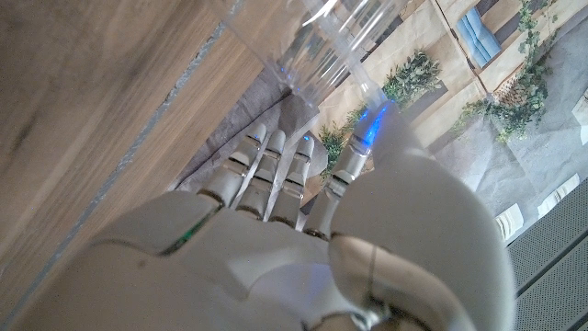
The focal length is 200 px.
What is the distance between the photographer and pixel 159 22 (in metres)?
0.16

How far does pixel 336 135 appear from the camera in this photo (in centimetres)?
50.6

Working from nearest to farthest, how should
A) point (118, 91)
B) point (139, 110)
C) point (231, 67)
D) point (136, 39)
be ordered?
1. point (136, 39)
2. point (118, 91)
3. point (139, 110)
4. point (231, 67)

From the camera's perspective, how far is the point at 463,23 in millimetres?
473

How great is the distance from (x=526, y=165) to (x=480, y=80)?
249mm

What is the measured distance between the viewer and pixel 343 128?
1.653ft

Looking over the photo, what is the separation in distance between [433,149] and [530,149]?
25.0 cm

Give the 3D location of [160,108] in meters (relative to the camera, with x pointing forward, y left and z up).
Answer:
(0.243, 0.163, 0.071)

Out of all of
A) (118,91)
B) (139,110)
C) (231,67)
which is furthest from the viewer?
(231,67)

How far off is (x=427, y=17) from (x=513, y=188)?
0.47 meters

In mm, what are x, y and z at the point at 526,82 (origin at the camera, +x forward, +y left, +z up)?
(509, -571, 208)

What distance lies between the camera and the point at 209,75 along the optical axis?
289 millimetres

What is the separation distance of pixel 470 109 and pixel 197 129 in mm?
640

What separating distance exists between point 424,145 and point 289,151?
35.0 cm

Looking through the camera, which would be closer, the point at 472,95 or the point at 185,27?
the point at 185,27

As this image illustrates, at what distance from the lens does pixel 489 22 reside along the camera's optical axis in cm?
47.9

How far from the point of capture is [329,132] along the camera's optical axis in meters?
0.50

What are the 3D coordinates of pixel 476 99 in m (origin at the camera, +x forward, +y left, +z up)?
(0.503, -0.441, 0.166)

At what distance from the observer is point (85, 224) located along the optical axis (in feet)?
0.96

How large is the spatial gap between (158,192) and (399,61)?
64.2 centimetres

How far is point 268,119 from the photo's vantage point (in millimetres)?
522
